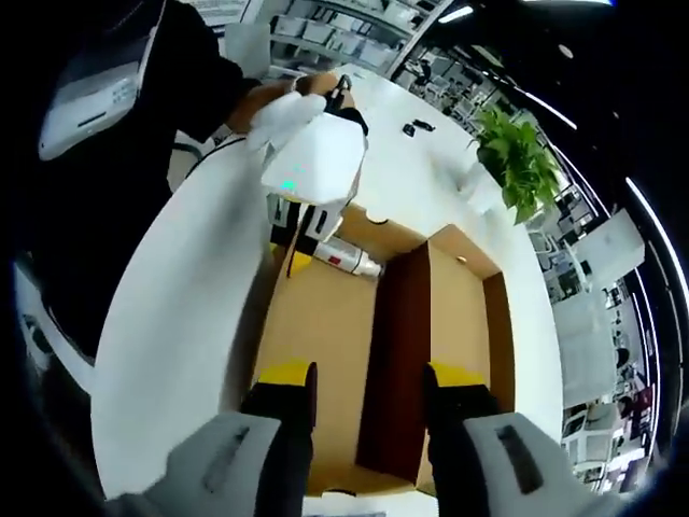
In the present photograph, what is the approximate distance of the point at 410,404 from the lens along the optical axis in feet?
0.647

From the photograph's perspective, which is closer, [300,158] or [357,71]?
[300,158]

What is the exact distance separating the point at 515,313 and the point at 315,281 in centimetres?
52.2

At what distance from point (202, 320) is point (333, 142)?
0.737 feet

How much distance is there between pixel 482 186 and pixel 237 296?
0.661 metres

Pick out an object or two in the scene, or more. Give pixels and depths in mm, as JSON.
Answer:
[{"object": "potted plant", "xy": [517, 156], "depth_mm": 455}]

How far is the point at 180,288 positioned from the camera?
0.204 m

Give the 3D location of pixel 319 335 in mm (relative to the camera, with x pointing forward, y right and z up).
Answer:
(258, -49, -86)

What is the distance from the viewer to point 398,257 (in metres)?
0.326

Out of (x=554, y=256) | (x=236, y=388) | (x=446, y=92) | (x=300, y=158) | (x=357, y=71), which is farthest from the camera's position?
(x=446, y=92)

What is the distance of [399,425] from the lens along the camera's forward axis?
7.53 inches

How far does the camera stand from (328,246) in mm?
292

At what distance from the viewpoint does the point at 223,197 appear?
0.283 m

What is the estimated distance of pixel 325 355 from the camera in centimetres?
25.0

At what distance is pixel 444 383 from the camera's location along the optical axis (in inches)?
3.27

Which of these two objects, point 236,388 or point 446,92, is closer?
point 236,388

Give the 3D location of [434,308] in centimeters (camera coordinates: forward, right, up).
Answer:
(24.3, 8.3, -5.1)

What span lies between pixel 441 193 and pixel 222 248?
549 millimetres
